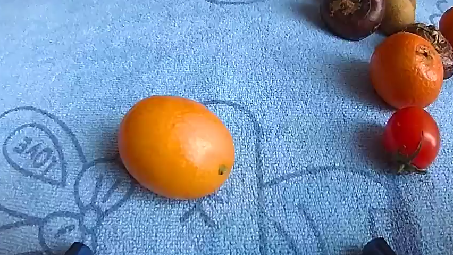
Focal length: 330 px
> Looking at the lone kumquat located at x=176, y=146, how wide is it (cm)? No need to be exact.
4 centimetres
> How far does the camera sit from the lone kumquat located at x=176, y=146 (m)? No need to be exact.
0.11 metres
